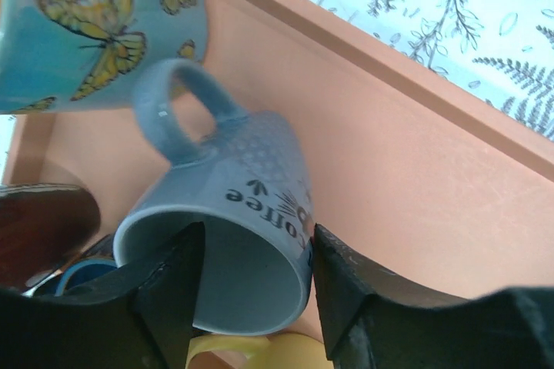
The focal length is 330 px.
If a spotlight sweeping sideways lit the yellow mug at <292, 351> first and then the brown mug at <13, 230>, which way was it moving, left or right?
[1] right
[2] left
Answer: 2
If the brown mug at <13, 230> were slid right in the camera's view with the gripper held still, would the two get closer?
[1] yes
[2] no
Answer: 1
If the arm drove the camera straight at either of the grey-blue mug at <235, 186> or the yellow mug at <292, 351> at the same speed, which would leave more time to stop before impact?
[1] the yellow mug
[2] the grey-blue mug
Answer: 1
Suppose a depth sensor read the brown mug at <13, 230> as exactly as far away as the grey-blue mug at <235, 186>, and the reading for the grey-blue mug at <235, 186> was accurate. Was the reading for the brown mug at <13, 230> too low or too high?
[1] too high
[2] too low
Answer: 2
